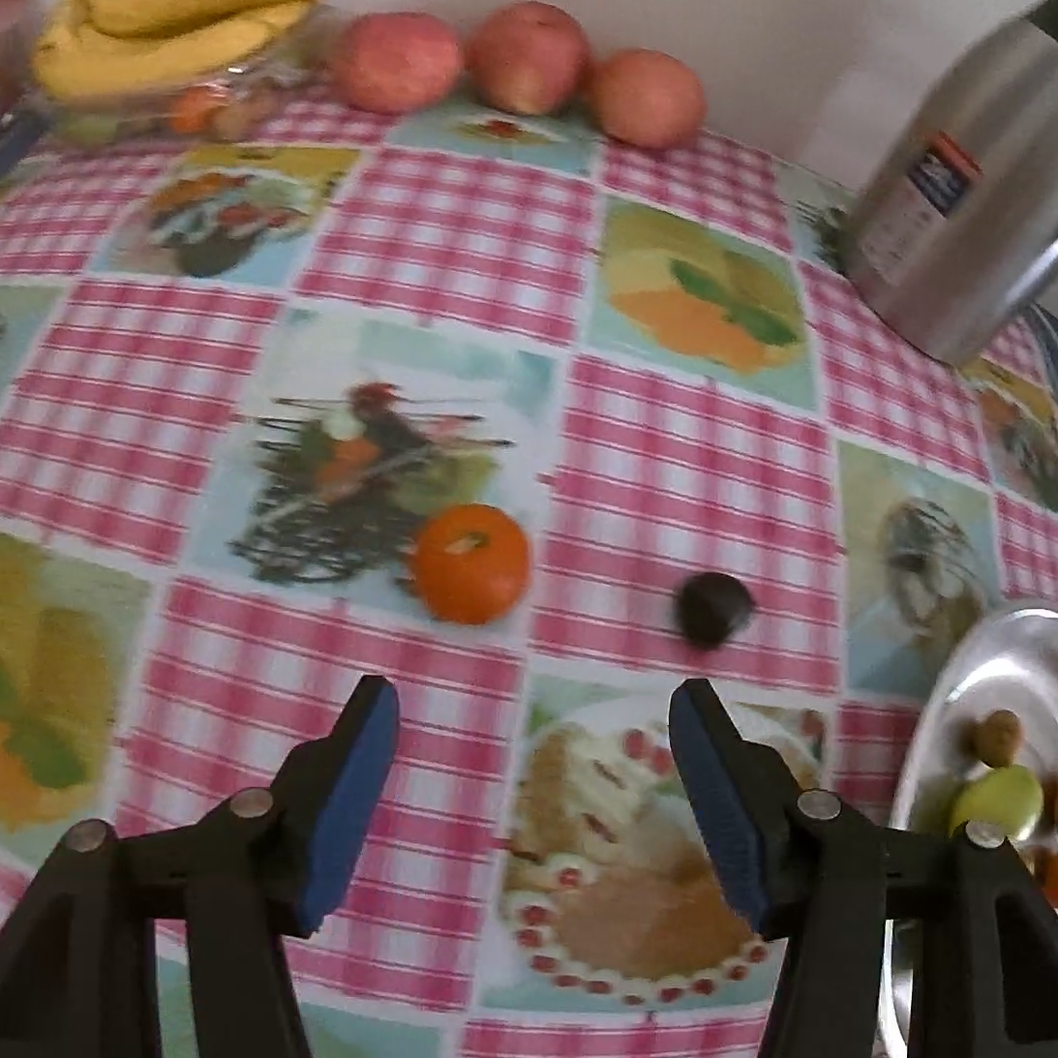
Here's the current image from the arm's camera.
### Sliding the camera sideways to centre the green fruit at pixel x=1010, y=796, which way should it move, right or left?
right

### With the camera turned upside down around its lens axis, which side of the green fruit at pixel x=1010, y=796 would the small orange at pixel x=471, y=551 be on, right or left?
right

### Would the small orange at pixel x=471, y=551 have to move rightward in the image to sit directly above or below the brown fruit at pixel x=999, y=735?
yes

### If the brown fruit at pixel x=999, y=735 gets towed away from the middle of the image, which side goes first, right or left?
right

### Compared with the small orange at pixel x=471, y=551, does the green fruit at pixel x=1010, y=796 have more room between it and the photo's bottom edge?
no

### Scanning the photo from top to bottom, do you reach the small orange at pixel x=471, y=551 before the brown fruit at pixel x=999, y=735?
yes

